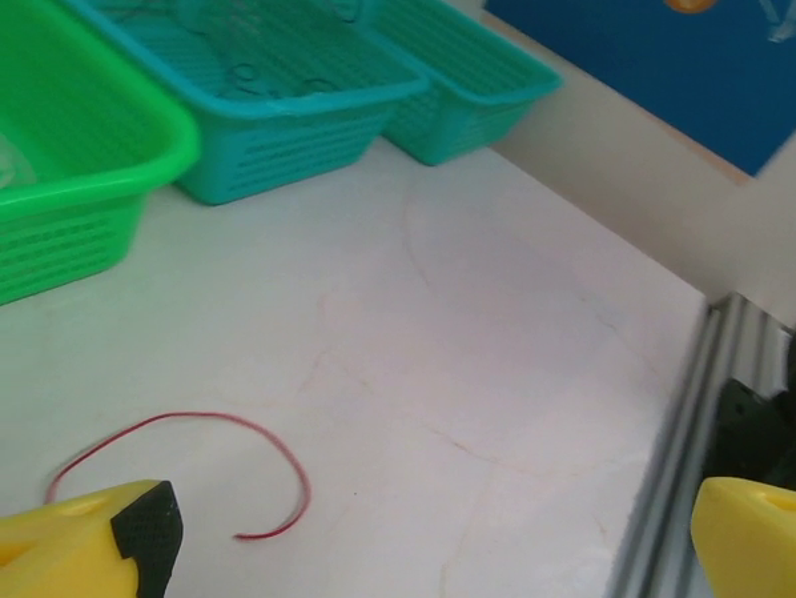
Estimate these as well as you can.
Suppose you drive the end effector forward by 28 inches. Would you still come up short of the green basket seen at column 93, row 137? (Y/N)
N.
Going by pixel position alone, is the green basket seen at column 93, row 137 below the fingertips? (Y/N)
N.
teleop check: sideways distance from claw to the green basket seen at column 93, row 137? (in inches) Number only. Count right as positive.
-8.9
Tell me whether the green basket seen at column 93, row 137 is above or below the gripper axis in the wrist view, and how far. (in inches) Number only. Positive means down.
-1.0
